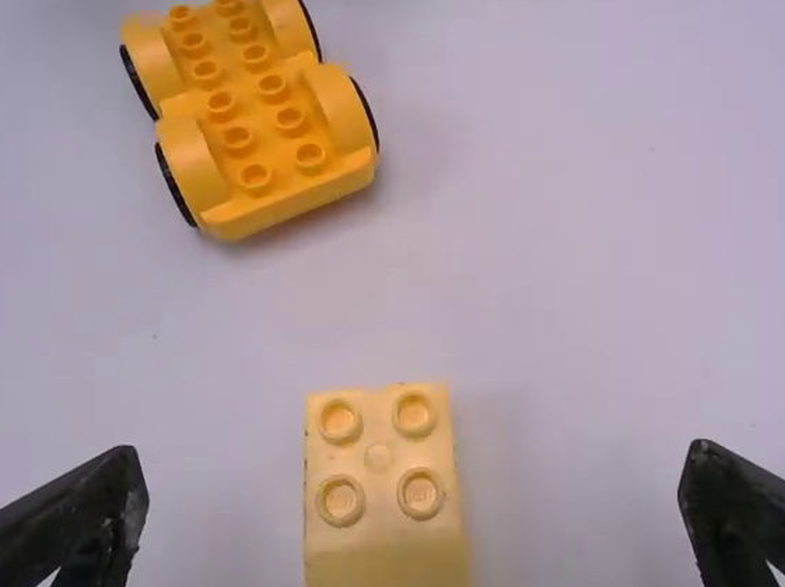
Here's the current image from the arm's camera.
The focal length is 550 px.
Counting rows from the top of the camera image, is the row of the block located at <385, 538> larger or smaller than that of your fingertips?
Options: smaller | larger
larger
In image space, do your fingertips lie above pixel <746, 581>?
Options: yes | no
yes
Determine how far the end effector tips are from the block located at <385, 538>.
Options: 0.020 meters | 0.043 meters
0.020 meters
